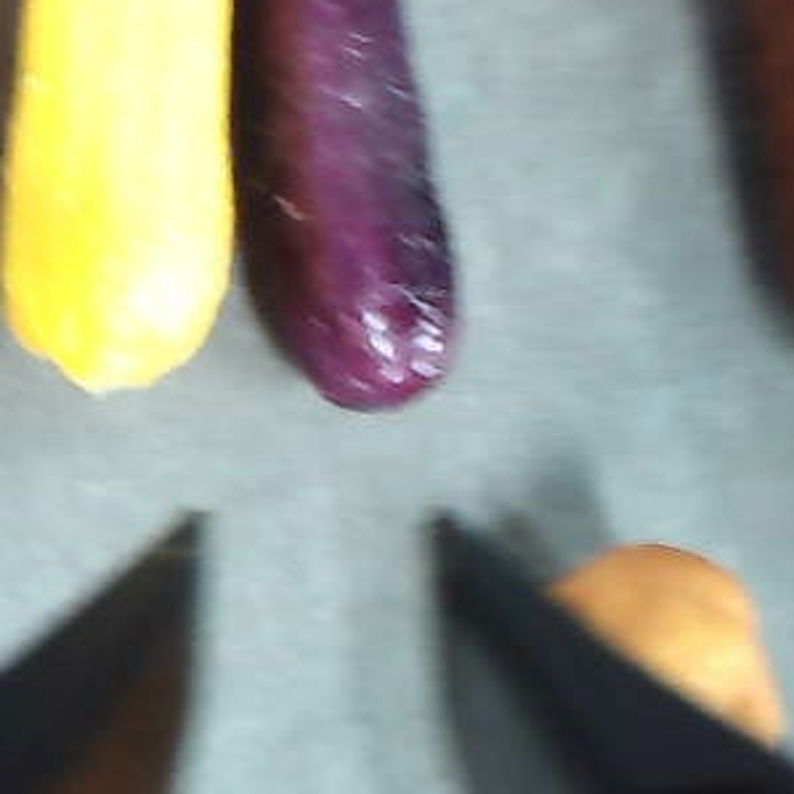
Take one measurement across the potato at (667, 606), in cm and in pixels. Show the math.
True span: about 4.9 cm
Opposite edges: (596, 556), (779, 687)
Span in the image = sqrt((779 - 596)^2 + (687 - 556)^2) = 225 px
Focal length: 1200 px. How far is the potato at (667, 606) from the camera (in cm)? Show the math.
Distance from the camera = focal length * true span / span in the image = 1200 * 4.9 / 225 = 26.1 cm
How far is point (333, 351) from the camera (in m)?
0.239
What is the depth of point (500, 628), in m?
0.101
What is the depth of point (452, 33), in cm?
31.2
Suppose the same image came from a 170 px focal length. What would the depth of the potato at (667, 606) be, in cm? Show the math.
Distance from the camera = focal length * true span / span in the image = 170 * 4.9 / 225 = 3.7 cm
